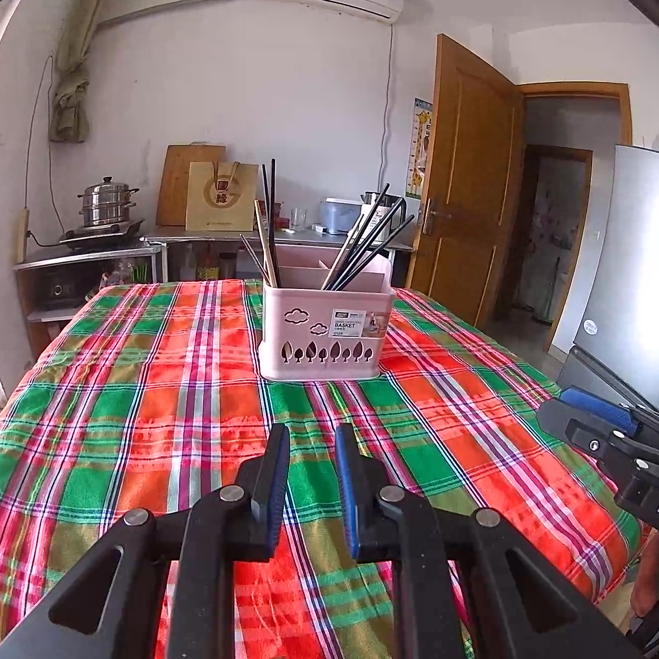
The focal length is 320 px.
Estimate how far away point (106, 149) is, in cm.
111.6
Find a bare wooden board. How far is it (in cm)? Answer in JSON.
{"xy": [171, 206], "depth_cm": 134.7}
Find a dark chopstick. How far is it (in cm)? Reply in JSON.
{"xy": [351, 275], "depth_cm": 31.7}
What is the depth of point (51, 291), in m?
1.06
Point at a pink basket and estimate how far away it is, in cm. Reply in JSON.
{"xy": [317, 335], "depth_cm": 34.6}
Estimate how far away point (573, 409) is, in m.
0.12
